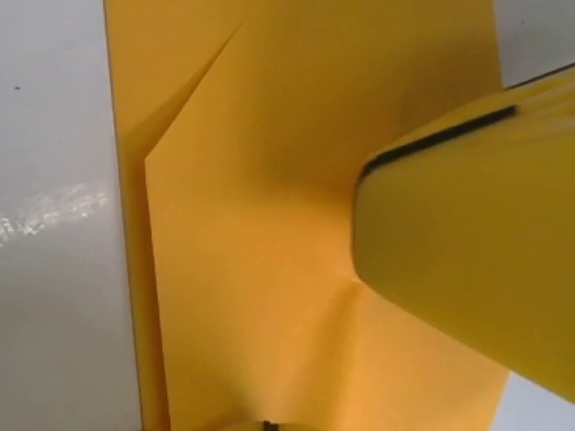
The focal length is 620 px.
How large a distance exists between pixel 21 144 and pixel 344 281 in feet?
0.194

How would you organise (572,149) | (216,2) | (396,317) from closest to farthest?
(572,149) → (216,2) → (396,317)

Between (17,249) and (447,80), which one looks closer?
(17,249)

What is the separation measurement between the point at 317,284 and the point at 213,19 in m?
0.046

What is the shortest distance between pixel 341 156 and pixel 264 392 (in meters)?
0.043

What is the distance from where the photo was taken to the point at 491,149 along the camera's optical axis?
0.224ft

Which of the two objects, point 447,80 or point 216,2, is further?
point 447,80

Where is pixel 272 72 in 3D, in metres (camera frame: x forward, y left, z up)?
(0.100, 0.002, 0.023)

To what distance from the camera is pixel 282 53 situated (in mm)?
101

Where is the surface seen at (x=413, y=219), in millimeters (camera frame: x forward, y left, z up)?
(75, -15, 0)

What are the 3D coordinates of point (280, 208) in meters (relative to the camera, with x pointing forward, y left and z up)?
(0.100, 0.001, 0.001)

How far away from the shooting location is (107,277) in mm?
80

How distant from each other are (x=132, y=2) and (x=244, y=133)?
0.025 meters

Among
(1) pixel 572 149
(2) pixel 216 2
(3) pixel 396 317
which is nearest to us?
(1) pixel 572 149

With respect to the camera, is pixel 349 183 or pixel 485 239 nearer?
pixel 485 239

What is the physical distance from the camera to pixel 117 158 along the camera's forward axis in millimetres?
82

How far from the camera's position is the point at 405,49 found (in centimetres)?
12.3

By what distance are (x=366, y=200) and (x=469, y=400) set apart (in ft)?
0.251

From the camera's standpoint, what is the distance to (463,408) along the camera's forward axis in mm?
134

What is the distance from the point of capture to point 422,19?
12.7 cm

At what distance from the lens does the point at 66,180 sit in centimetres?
7.7

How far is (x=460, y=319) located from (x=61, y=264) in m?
0.049

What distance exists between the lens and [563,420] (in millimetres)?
167
